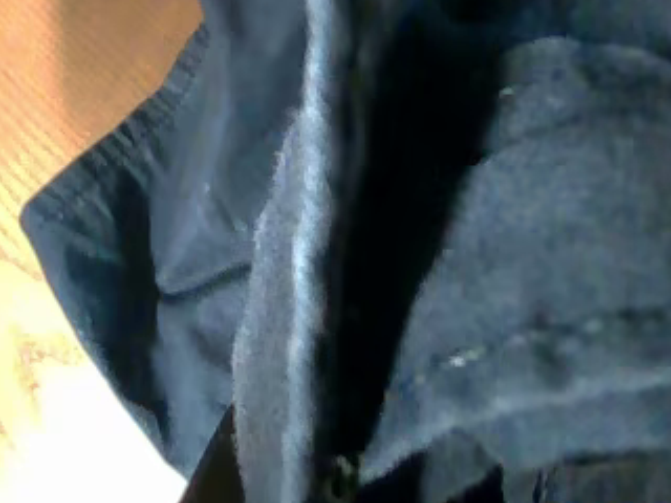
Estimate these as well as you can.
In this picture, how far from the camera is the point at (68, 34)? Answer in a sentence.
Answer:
The depth of the point at (68, 34) is 0.30m.
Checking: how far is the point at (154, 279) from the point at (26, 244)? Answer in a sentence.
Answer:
Between the point at (154, 279) and the point at (26, 244), the distance is 0.07m.
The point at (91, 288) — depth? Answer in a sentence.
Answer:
Measured from the camera, the point at (91, 288) is 0.29m away.
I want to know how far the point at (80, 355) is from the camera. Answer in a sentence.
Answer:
From where the picture was taken, the point at (80, 355) is about 0.32m away.
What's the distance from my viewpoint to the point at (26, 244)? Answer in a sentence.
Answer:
From the lens, the point at (26, 244) is about 0.32m away.
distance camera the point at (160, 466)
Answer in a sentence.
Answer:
From the viewpoint of this photo, the point at (160, 466) is 0.31m away.
